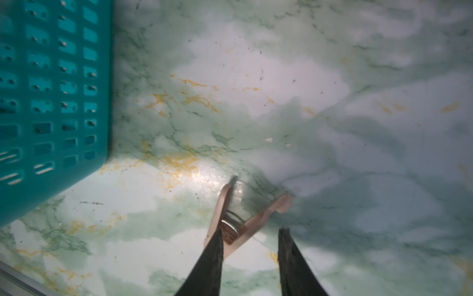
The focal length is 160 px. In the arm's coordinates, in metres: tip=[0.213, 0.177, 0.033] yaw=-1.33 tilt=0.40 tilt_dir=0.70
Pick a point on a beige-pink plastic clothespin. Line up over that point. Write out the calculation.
Beige-pink plastic clothespin: at (266, 211)
Spot straight below the gripper: (252, 218)
Gap right in the image ≈ 0.010 m
Gap up in the image ≈ 0.006 m
Image right, in the arm's axes = (cos(yaw), sin(yaw)) = (cos(-1.33), sin(-1.33)) = (0.238, -0.971)
Image up, in the arm's axes = (-sin(yaw), cos(yaw)) = (0.971, 0.238)
Move = gap right × image right + gap up × image up = 0.010 × (0.238, -0.971) + 0.006 × (0.971, 0.238) = (0.008, -0.008) m
Target = tip + move = (0.213, 0.177) + (0.008, -0.008) = (0.221, 0.169) m
Distance to move = √(0.008² + (-0.008)²) = 0.011 m
Lined up to begin with (within 0.02 m)? 0.011 < 0.02, so yes
